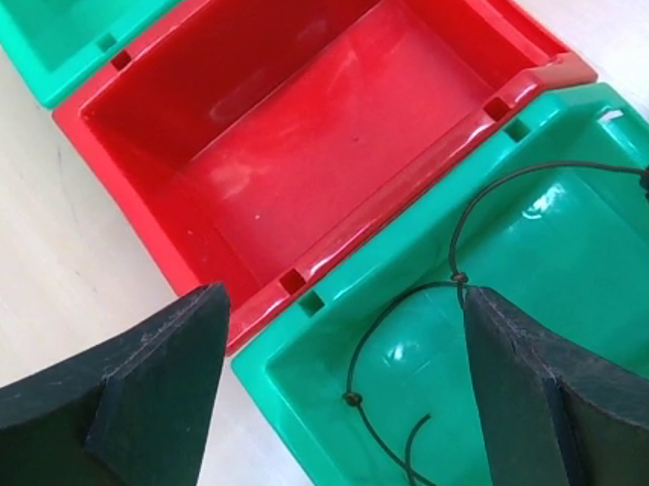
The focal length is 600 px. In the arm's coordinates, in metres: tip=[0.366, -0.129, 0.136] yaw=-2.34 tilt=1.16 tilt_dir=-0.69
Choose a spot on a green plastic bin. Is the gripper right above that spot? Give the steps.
Green plastic bin: at (634, 280)
Spot straight below the gripper: (403, 337)
Error right in the picture ≈ 0.099 m
Error up in the picture ≈ 0.022 m
Picture right, in the arm's axes = (cos(yaw), sin(yaw)) = (cos(-2.34), sin(-2.34)) = (-0.696, -0.718)
Picture up, in the arm's axes = (-sin(yaw), cos(yaw)) = (0.718, -0.696)
Move = error right * picture right + error up * picture up = 0.099 * (-0.696, -0.718) + 0.022 * (0.718, -0.696) = (-0.053, -0.086) m
New position = tip + move = (0.366, -0.129) + (-0.053, -0.086) = (0.313, -0.215) m
Length of the move = sqrt((-0.053)^2 + (-0.086)^2) = 0.101 m
Lined up (within 0.02 m)? 0.101 >= 0.02, so no
